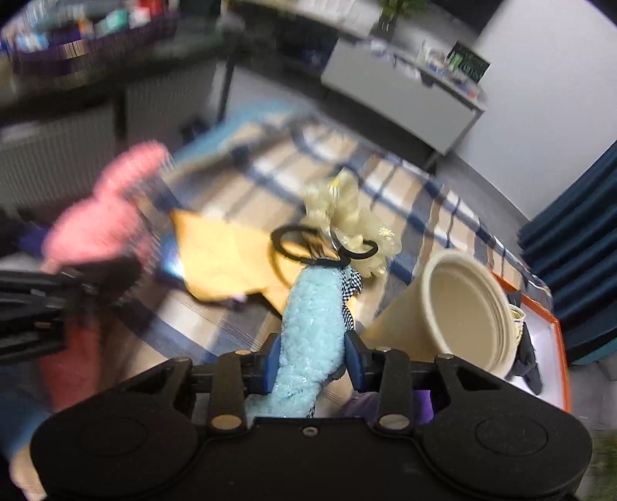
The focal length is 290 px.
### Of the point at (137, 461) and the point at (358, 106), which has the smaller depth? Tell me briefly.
I'd say the point at (137, 461).

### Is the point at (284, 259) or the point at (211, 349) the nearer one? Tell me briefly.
I'd say the point at (211, 349).

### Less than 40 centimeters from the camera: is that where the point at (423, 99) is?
No

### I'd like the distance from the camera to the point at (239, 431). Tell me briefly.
It's about 5.4 centimeters away.

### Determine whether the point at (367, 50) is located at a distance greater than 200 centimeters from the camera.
No

